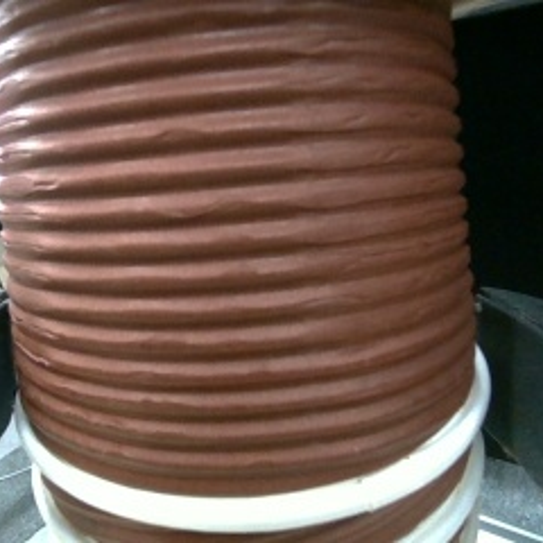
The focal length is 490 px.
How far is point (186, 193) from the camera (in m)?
0.051
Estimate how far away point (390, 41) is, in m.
0.054
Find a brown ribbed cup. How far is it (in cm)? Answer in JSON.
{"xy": [227, 152], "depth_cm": 5.0}
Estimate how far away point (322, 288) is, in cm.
5.2
